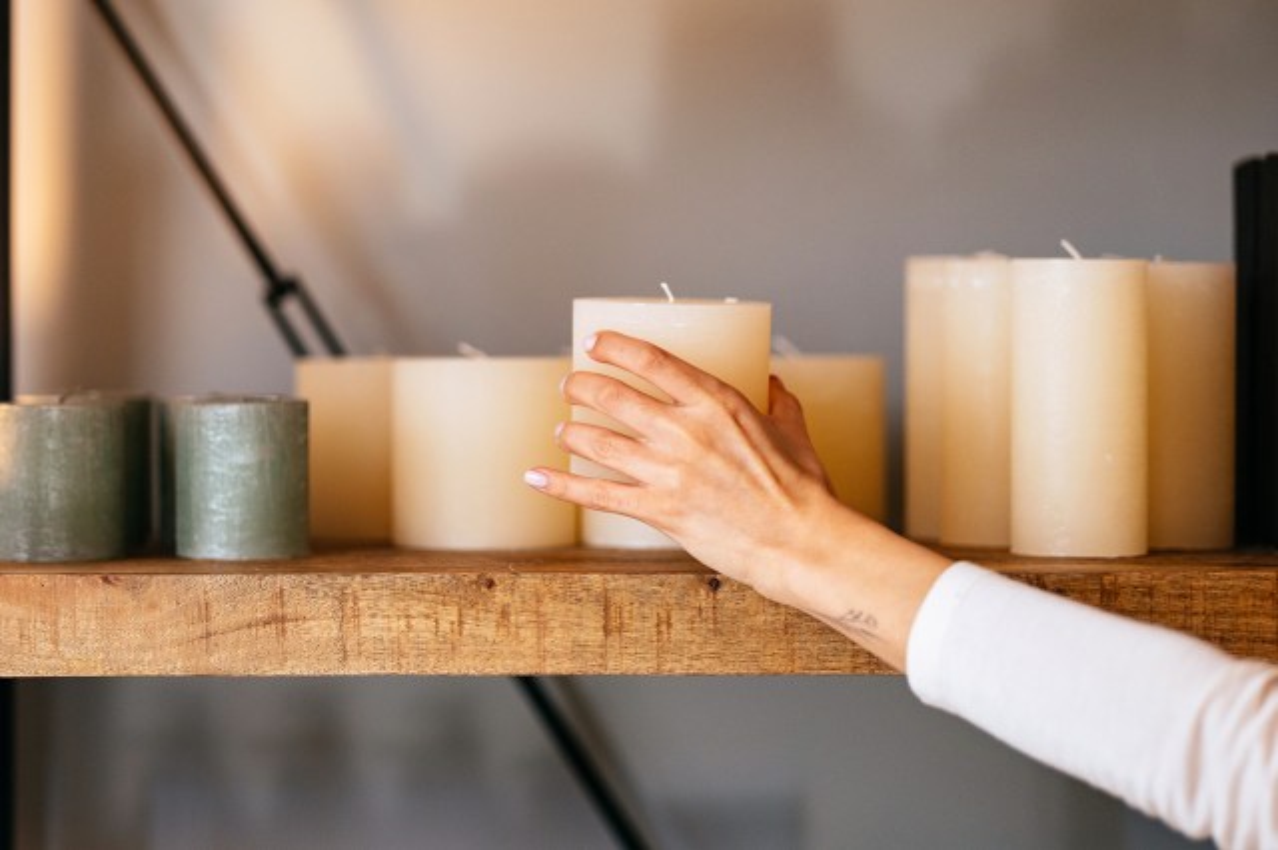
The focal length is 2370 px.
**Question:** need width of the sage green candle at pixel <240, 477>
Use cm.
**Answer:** About 6.8 centimetres.

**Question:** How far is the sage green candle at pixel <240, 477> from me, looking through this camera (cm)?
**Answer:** About 120.8 centimetres.

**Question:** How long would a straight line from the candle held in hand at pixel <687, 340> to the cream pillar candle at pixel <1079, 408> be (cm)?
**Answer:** About 20.9 centimetres.

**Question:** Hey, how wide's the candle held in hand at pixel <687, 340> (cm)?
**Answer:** About 10.6 centimetres.

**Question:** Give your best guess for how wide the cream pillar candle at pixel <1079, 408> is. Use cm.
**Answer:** About 6.8 centimetres.

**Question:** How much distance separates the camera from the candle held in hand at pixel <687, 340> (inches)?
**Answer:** About 46.5 inches.

